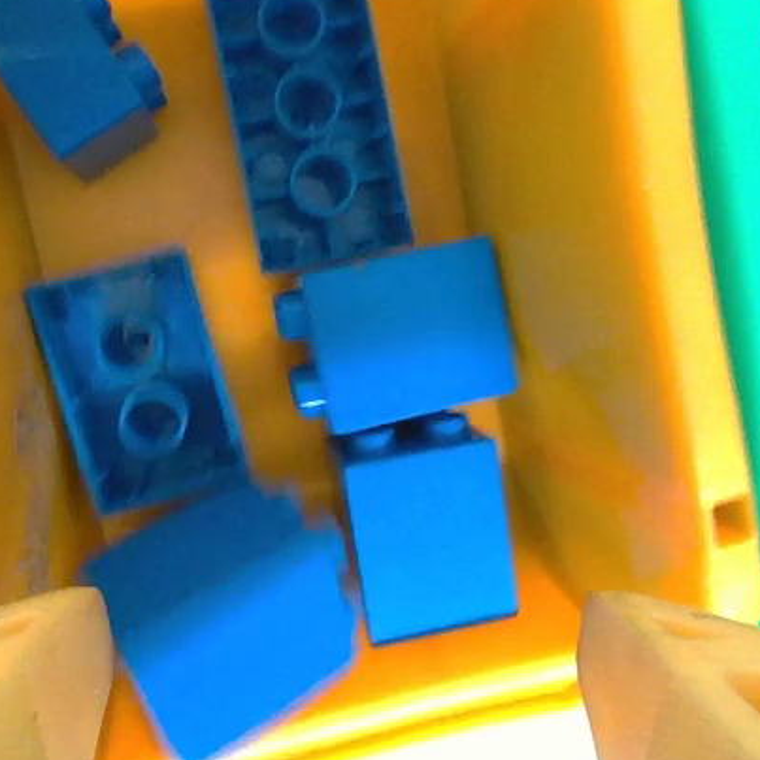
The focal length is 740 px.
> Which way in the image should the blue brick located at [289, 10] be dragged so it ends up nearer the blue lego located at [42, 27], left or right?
left
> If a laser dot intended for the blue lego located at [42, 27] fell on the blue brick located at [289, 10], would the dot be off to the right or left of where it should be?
right
